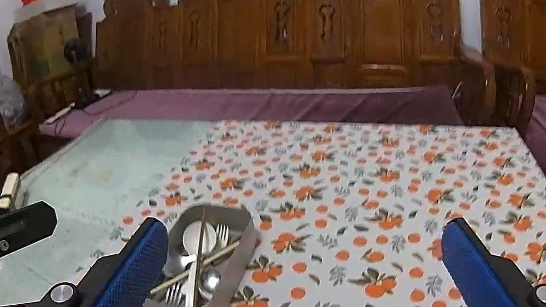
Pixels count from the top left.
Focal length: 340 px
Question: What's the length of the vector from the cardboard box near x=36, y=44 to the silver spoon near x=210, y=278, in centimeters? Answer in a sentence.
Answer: The distance separating the cardboard box near x=36, y=44 and the silver spoon near x=210, y=278 is roughly 204.2 cm.

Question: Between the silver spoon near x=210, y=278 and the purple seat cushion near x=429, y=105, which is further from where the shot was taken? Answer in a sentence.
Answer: In terms of distance to the camera, between the purple seat cushion near x=429, y=105 and the silver spoon near x=210, y=278 the larger belongs to the purple seat cushion.

